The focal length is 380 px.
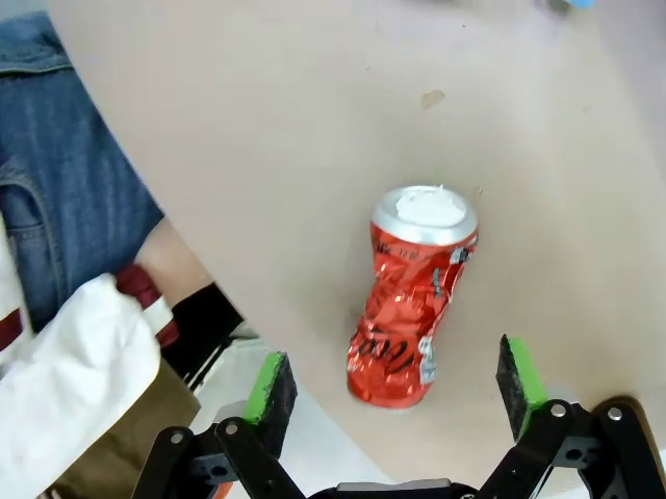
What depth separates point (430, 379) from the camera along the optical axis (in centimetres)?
20.7

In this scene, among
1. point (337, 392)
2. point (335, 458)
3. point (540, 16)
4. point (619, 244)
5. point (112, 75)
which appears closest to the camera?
point (540, 16)

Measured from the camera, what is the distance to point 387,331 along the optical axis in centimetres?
19.3

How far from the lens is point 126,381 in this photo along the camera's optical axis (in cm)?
30.2

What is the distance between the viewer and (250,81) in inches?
7.68

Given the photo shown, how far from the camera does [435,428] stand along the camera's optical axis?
27.4 centimetres

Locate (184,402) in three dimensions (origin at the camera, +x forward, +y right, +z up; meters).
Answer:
(0.645, -0.282, -0.282)

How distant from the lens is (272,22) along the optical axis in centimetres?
17.8

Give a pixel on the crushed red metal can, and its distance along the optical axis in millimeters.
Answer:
[411,301], 183 millimeters

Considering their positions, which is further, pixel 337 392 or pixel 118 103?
pixel 337 392

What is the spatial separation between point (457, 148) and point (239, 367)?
1.373 meters

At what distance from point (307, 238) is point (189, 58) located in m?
0.134

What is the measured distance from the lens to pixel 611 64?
0.140m

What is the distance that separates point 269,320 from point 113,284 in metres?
0.165

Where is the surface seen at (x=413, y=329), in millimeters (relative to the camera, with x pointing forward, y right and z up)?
(191, 42, -38)

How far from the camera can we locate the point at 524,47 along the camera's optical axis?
0.152 m

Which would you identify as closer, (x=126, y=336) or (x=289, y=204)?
(x=289, y=204)

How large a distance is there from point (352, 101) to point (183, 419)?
0.655 m
